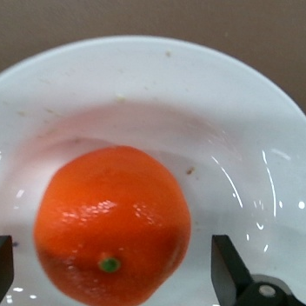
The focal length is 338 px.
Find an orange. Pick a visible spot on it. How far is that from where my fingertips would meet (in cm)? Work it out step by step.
Where the fingertips would meet: pixel (112, 242), depth: about 16.4 cm
Orange: pixel (113, 226), depth: about 14.0 cm
Forward = object depth - fingertip depth = 14.0 - 16.4 = -2.4 cm
Right of the fingertips: about 0.2 cm
Down from the fingertips: about -1.6 cm
Straight-line distance = sqrt(forward^2 + right^2 + down^2) = sqrt((-2.4)^2 + 0.2^2 + (-1.6)^2) = 2.9 cm
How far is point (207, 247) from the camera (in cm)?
20.8
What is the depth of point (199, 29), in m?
0.186
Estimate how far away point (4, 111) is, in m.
0.163
